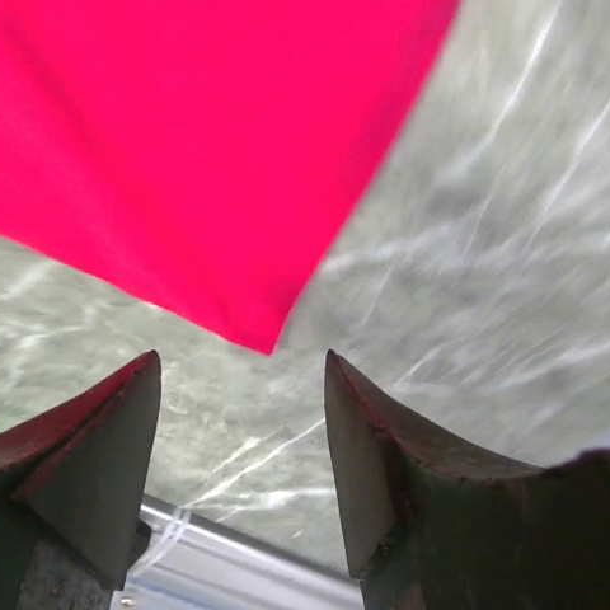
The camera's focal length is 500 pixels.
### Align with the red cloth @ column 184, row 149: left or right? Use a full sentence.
Relative to the gripper, the red cloth is on the left.

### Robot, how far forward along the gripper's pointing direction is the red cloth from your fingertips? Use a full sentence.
Along the gripper's pointing direction, the red cloth lies ahead of the fingertips by 7.4 cm.

